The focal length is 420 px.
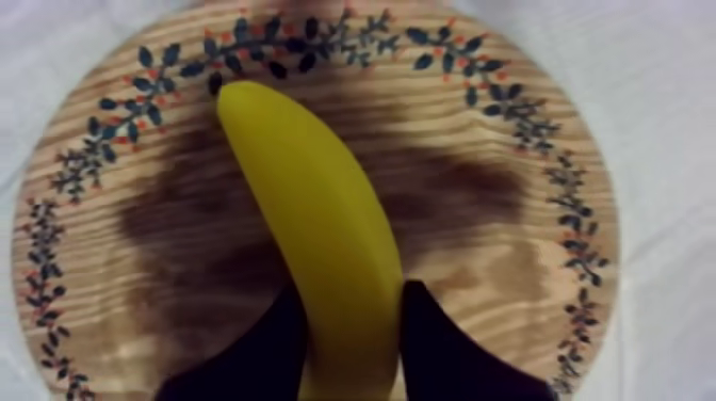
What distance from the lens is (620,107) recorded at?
6.55 inches

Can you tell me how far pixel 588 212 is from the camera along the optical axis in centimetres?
17.1

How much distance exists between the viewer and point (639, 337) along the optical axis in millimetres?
223

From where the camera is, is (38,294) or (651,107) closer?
(38,294)

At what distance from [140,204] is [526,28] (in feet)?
0.549

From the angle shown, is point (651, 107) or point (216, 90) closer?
point (216, 90)

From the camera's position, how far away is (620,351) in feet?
0.729

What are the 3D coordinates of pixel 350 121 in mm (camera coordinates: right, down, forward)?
(-7, -29, 146)

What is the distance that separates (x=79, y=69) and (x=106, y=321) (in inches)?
4.29

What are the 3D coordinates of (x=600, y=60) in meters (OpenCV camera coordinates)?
(0.104, -0.064, 0.157)

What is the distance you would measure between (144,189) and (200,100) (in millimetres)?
41

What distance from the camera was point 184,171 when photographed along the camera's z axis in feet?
0.467

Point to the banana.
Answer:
(319, 213)

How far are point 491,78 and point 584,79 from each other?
0.052 meters

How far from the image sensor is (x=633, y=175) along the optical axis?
18.0 centimetres

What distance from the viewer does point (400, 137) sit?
0.495ft

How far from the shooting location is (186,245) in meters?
0.153

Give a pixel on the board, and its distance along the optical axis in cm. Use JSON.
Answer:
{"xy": [491, 213], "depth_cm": 16.8}

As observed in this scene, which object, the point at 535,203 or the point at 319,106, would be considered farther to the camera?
the point at 535,203
